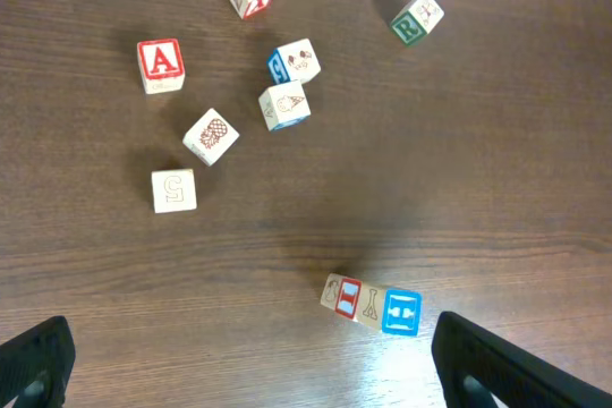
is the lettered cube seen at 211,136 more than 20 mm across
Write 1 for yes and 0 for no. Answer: 1
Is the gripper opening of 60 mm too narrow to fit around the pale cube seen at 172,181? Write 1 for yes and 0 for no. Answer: 0
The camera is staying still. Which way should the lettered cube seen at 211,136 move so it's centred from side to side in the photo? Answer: Right.
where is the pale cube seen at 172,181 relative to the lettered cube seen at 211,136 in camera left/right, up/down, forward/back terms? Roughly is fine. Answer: 27 mm left / 36 mm down / 11 mm back.
